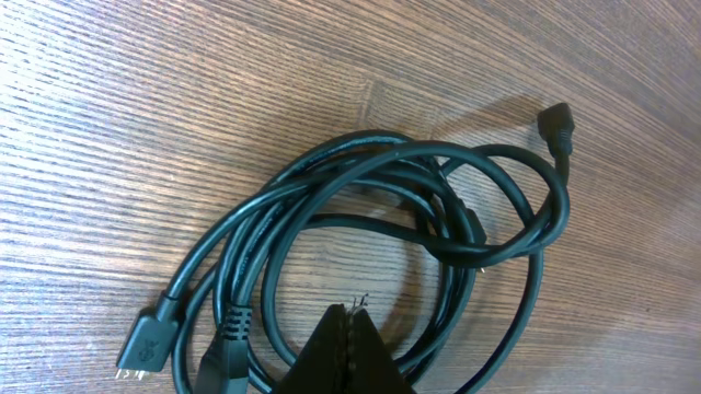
lateral offset of the plug at (555,122) from the gripper fingers?
a: right by 4.0 inches
b: left by 4.0 inches
a
To get the plug at (555,122) straight ahead of the gripper, up or down in its camera view?
a: down
b: up
b
Would a 7.3 inches advance of the TCP along its approach vector fall short of the plug at (555,122)?
a: Yes
b: No
b
